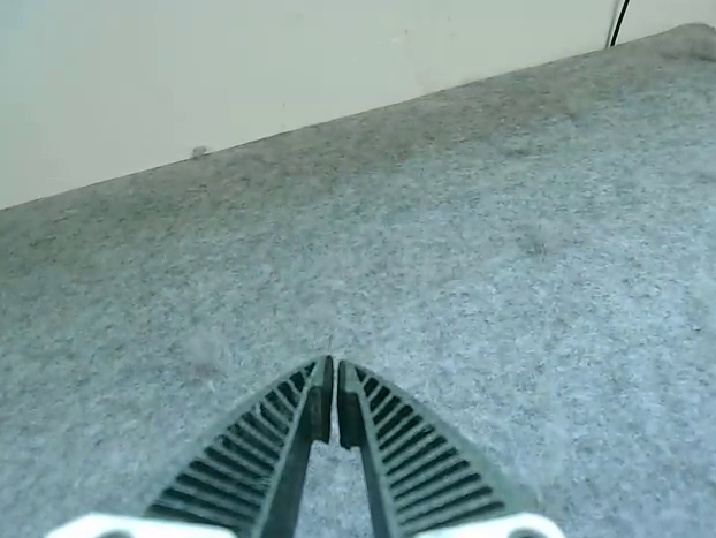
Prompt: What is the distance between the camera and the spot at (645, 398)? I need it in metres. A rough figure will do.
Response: 0.21 m.

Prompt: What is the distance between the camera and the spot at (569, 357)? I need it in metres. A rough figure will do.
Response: 0.23 m.

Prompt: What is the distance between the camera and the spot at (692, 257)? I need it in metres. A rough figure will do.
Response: 0.26 m.

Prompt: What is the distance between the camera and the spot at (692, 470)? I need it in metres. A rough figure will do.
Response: 0.18 m.

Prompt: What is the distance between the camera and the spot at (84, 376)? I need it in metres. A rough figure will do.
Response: 0.27 m.

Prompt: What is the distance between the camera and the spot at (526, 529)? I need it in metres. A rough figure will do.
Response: 0.07 m.

